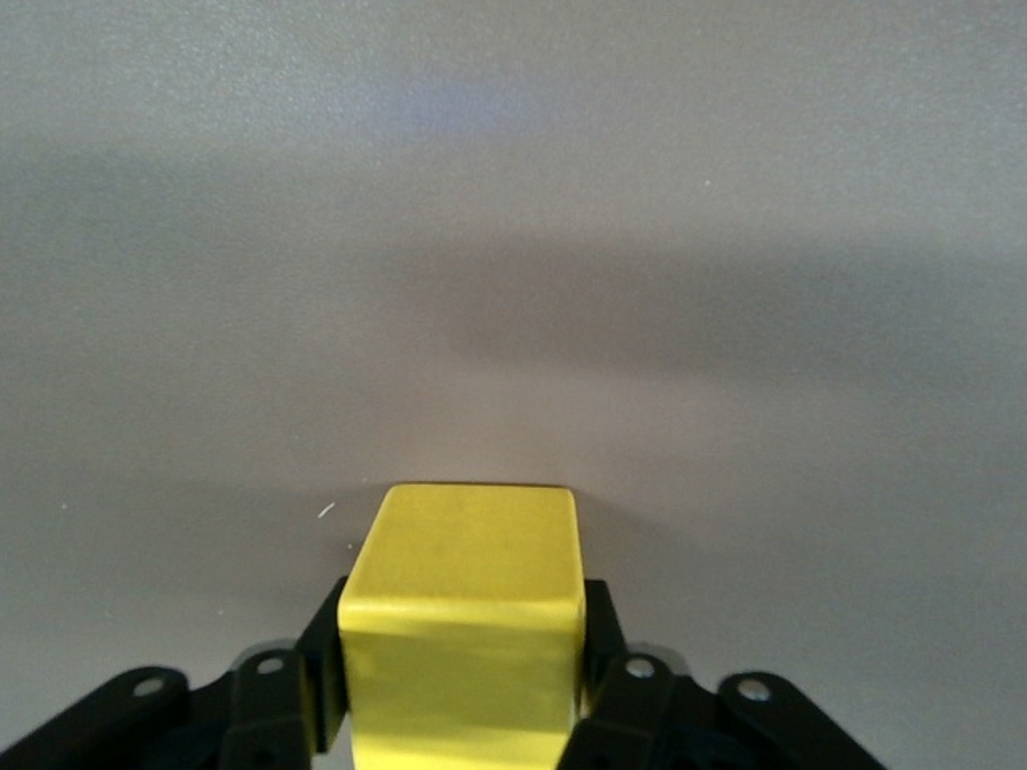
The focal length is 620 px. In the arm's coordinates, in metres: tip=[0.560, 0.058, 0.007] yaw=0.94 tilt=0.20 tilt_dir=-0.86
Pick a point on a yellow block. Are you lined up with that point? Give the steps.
Yellow block: pixel (461, 605)
Where the gripper would land: (476, 613)
Gap right in the image ≈ 0.002 m
Gap up in the image ≈ 0.028 m
Image right, in the arm's axes = (cos(yaw), sin(yaw)) = (cos(0.94), sin(0.94)) = (0.590, 0.808)
Image up, in the arm's axes = (-sin(yaw), cos(yaw)) = (-0.808, 0.590)
Move = gap right · image right + gap up · image up = 0.002 · (0.590, 0.808) + 0.028 · (-0.808, 0.590) = (-0.021, 0.018) m
Goal = tip + move = (0.560, 0.058) + (-0.021, 0.018) = (0.539, 0.076) m
Distance to move = √((-0.021)² + 0.018²) = 0.028 m
Lined up (within 0.02 m)? 0.028 ≥ 0.02, so no
